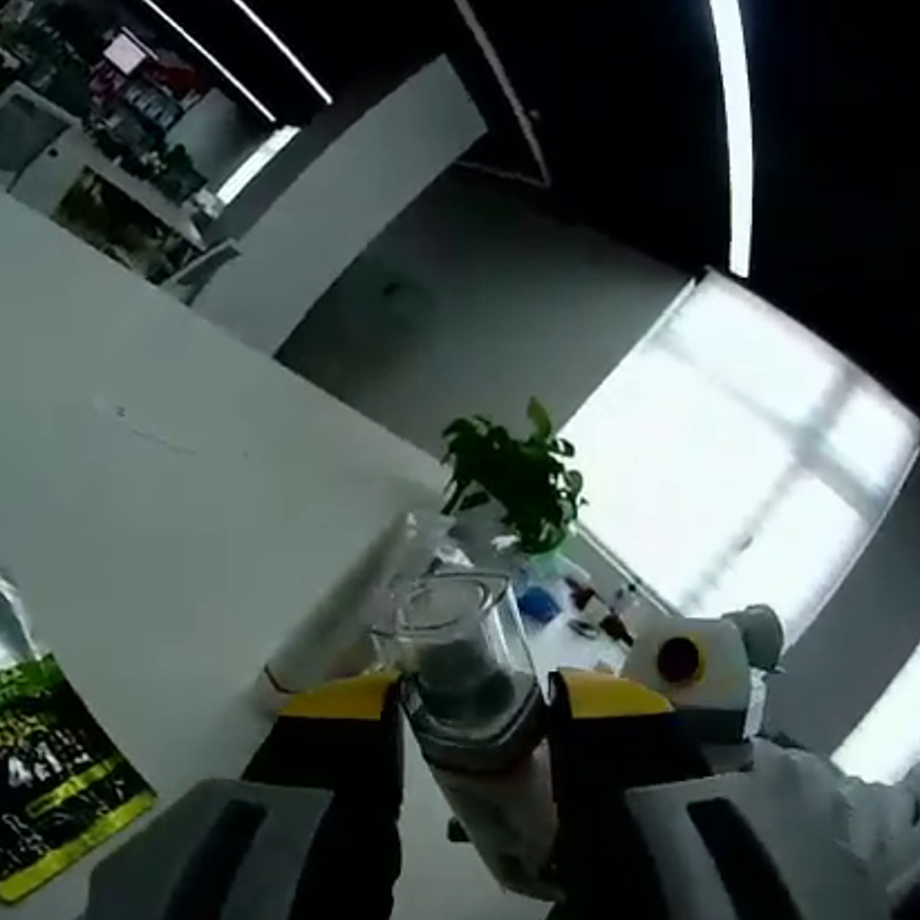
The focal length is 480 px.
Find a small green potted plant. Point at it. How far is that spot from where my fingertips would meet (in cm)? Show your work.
Where the fingertips would meet: at (470, 641), depth ≈ 12.4 cm
Small green potted plant: at (515, 477), depth ≈ 107.1 cm
Ahead = object depth - fingertip depth = 107.1 - 12.4 = 94.7 cm
Right of the fingertips ≈ 8.4 cm
Down from the fingertips ≈ -0.7 cm
Distance = sqrt(ahead^2 + right^2 + down^2) = sqrt(94.7^2 + 8.4^2 + (-0.7)^2) = 95.1 cm
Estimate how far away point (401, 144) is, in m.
2.56
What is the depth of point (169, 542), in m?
0.33
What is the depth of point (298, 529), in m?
0.54
